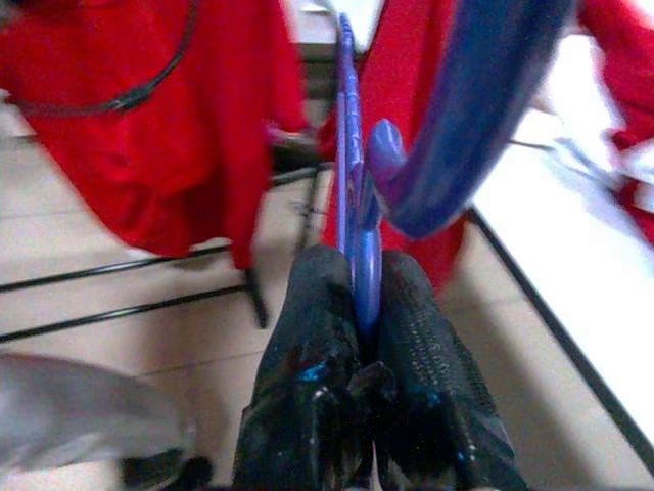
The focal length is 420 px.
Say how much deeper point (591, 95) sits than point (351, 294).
34.7 cm
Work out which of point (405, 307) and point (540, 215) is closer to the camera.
Point (405, 307)
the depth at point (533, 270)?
32.9 cm
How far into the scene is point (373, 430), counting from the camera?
6.4 cm
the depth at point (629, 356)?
29.0 cm
